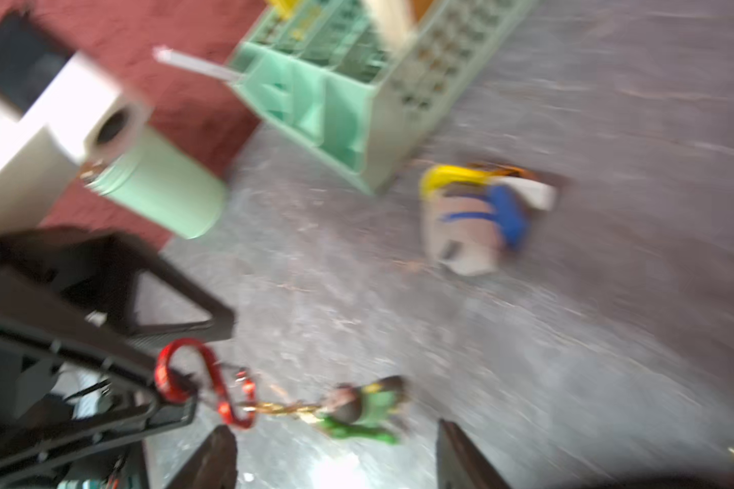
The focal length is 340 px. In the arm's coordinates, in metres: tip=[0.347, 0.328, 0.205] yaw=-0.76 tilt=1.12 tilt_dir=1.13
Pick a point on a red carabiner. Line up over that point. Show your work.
Red carabiner: at (168, 387)
Where the gripper would land: (486, 467)
Offset right in the image ≈ -0.055 m
Offset up in the image ≈ 0.018 m
Image right, in the arm's axes = (cos(yaw), sin(yaw)) = (cos(-0.76), sin(-0.76)) = (0.725, -0.689)
Image up, in the arm's axes = (-sin(yaw), cos(yaw)) = (0.689, 0.725)
Move = offset right × image right + offset up × image up = -0.055 × (0.725, -0.689) + 0.018 × (0.689, 0.725) = (-0.027, 0.051) m
New position = tip + move = (0.347, 0.328) + (-0.027, 0.051) = (0.320, 0.379) m
Length of the move = √((-0.027)² + 0.051²) = 0.058 m
Lined up before moving (within 0.02 m)? 0.058 ≥ 0.02, so no
